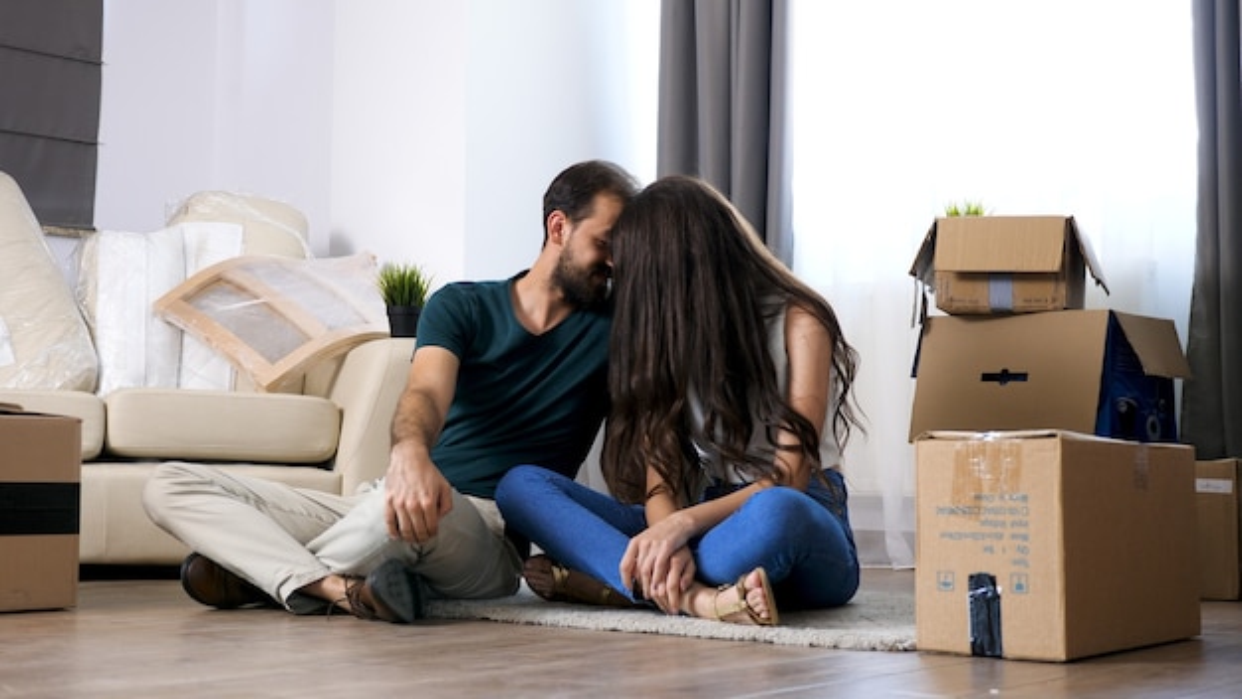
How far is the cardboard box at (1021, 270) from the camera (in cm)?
300.6
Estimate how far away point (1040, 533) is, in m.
1.76
